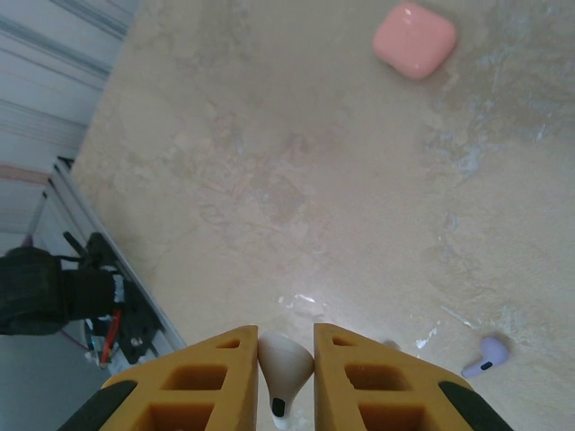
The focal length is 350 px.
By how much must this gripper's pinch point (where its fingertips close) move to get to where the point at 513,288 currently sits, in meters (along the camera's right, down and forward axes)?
(0.145, 0.014, 0.130)

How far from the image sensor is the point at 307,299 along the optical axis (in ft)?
1.013

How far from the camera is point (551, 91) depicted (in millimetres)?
224

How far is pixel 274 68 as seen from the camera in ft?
1.189

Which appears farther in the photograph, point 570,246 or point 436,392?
point 570,246

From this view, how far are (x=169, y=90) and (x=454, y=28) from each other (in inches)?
13.72

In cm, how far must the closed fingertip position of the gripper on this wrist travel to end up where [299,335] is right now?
22.8

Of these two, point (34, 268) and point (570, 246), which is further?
point (34, 268)

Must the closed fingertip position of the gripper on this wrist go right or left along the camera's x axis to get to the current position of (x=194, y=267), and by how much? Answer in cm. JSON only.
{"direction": "left", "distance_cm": 10.3}

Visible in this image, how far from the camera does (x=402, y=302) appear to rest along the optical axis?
0.859ft

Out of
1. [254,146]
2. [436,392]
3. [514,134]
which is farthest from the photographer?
[254,146]

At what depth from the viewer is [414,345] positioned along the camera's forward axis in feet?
0.833

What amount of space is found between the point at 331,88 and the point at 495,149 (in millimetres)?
147

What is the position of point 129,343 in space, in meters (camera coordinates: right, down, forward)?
(-0.191, 0.160, 0.433)

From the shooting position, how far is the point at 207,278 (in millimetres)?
384

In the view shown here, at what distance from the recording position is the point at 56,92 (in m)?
0.586

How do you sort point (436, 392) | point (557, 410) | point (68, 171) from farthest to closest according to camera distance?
point (68, 171), point (557, 410), point (436, 392)

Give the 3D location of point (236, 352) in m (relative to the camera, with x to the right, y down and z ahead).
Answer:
(-0.010, 0.030, 0.075)

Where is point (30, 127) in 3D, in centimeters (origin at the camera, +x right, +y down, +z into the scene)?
(-42.7, -14.5, 58.9)

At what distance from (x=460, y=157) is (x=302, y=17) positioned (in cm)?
21.3

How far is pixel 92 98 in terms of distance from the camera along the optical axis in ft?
2.054

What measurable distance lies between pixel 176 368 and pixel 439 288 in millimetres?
223

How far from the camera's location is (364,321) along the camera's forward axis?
27.8 cm

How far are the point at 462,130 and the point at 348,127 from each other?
91 mm

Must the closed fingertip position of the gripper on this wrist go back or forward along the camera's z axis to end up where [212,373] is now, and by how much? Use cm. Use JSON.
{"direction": "back", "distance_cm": 2.1}

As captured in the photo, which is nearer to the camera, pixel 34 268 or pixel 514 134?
pixel 514 134

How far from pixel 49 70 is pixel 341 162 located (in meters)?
0.533
